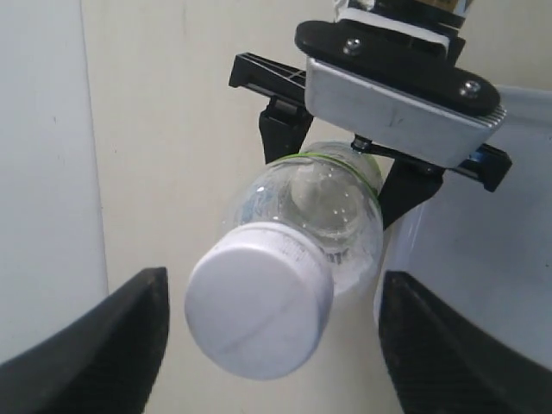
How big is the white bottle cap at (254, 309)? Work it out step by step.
Physical size ≈ 3.7 cm
Edge pixels: (231, 371), (286, 225)
Apparent size = √((286 − 231)² + (371 − 225)²) = 156 px
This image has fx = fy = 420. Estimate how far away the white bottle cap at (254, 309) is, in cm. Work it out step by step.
Depth = focal length × physical size / apparent size = 420 × 3.7 / 156 = 10.0 cm
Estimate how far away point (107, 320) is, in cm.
8.7
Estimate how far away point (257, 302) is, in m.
0.097
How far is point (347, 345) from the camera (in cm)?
33.7
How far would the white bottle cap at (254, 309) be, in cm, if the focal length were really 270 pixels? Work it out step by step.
Depth = focal length × physical size / apparent size = 270 × 3.7 / 156 = 6.4 cm
